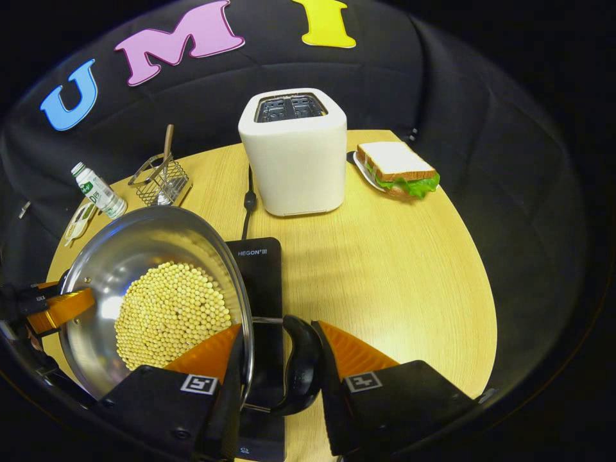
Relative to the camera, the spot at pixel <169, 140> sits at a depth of 30 cm.
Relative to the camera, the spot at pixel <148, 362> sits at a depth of 12 cm.
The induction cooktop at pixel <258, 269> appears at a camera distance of 21 cm.
